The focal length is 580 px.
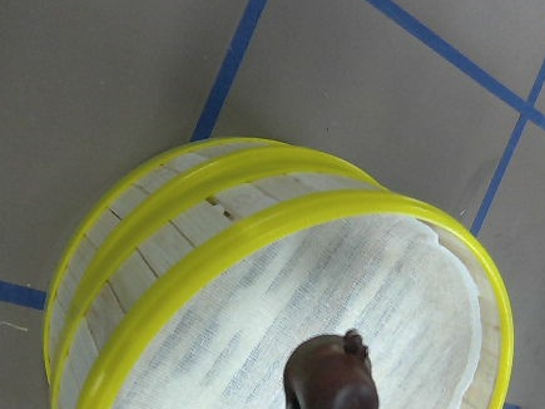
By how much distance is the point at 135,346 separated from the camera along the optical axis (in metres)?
0.197

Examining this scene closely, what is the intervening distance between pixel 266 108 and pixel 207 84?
37 millimetres

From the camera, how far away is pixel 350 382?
5.64 inches

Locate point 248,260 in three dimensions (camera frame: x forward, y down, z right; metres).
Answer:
(0.241, 0.023, -0.010)

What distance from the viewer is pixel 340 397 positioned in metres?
0.141

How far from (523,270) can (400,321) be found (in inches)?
9.09

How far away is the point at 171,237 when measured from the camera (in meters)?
0.236

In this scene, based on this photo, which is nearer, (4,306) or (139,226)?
(139,226)

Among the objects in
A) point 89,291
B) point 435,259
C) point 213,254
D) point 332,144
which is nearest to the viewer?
point 213,254

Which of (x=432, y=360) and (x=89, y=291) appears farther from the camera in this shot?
(x=432, y=360)

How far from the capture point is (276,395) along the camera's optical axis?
0.876ft

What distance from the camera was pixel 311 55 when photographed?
335 millimetres

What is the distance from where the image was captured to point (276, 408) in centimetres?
26.9

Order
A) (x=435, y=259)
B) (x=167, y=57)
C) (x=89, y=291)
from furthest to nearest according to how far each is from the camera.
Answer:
(x=167, y=57) > (x=435, y=259) > (x=89, y=291)

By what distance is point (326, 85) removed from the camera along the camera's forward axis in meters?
0.343

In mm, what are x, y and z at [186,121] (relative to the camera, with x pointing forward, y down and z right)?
(309, -44, -45)

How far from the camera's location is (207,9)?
0.989 ft

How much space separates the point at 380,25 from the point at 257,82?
0.088 m

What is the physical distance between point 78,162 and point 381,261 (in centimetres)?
15.5

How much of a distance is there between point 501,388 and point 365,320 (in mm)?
81

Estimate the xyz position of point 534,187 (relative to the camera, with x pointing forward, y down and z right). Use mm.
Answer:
(449, -13, 205)

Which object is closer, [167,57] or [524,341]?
[167,57]

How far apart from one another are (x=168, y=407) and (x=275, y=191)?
102mm
